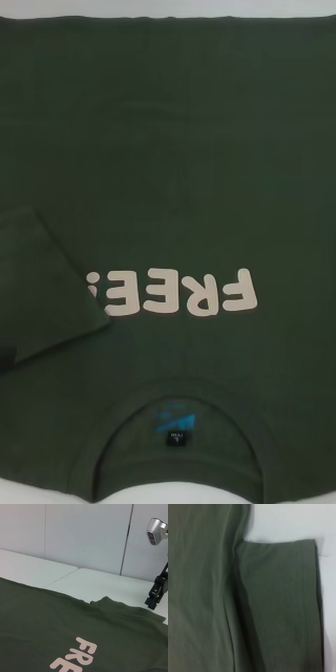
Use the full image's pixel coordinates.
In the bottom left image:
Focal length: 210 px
Input: Depth reading at the table @ (109, 583)?
A) 31 in
B) 7 in
C) 15 in
Output: A
Input: How far is the table @ (109, 583) away from the spot at (120, 536)?
A) 4 in
B) 8 in
Output: B
Input: What depth does the camera see the spot at (120, 536) at?
A) 19 in
B) 33 in
Output: B
Input: please estimate depth for the spot at (138, 533)
A) 32 in
B) 46 in
Output: A
Input: Check if the spot at (93, 548) is closer to camera than the spot at (8, 666).
A) Yes
B) No
Output: B
